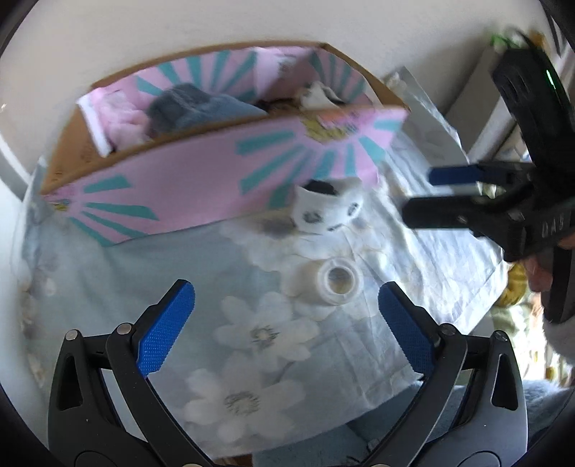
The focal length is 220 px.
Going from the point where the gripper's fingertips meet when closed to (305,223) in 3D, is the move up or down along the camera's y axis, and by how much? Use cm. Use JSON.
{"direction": "up", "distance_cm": 4.3}

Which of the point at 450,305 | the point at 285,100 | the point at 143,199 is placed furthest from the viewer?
the point at 285,100

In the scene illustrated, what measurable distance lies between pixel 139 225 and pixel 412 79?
0.499 m

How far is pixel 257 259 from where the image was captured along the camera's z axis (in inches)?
7.92

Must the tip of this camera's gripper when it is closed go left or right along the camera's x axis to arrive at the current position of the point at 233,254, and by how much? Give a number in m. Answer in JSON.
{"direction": "left", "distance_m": 0.049}

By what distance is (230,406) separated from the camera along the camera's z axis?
0.447ft

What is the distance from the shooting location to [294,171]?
0.187 meters

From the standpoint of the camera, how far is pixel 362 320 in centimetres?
17.6

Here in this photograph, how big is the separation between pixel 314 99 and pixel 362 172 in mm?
104

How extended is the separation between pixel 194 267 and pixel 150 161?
11.0 centimetres

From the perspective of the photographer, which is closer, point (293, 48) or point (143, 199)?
point (143, 199)

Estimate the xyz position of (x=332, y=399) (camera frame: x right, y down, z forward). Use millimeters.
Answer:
(39, 138, 140)

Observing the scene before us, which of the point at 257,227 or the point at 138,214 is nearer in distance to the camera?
the point at 138,214

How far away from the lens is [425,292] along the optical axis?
7.72 inches

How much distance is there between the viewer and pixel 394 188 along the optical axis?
0.839ft

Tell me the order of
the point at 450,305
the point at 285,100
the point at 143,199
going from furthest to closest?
1. the point at 285,100
2. the point at 450,305
3. the point at 143,199

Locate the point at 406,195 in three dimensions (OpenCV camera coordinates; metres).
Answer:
(0.155, -0.047, 0.252)

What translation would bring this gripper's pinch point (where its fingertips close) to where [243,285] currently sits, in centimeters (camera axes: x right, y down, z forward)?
(-3.7, 1.2, 5.9)

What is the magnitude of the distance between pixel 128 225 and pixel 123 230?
0.52 inches

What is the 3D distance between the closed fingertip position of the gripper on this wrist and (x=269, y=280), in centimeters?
6.4

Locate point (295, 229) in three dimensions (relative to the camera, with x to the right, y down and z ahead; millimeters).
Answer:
(9, -3, 216)

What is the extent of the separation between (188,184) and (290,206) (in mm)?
106

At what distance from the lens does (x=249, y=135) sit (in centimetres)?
13.6

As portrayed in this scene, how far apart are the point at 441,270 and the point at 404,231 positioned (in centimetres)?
6.8

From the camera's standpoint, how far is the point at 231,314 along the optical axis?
17.7 cm

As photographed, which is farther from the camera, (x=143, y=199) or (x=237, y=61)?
(x=237, y=61)

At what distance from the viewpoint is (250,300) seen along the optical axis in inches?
7.24
